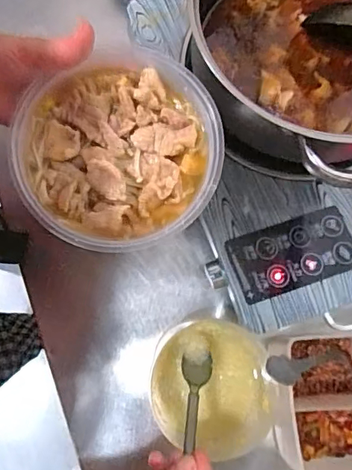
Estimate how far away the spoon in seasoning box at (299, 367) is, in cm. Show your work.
Opposite edges: (265, 371), (346, 361)
Actual size ~ 7.1 cm
Size in pixels = sqrt((346 - 265)**2 + (371 - 361)**2) = 82 px
Focal length ~ 470 px
Distance from the camera = focal length * actual size / size in pixels = 470 * 7.1 / 82 = 40.7 cm
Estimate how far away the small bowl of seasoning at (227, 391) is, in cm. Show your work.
Opposite edges: (212, 318), (213, 463)
Actual size ~ 13.4 cm
Size in pixels = sqrt((213 - 212)**2 + (463 - 318)**2) = 145 px
Distance from the camera = focal length * actual size / size in pixels = 470 * 13.4 / 145 = 43.4 cm
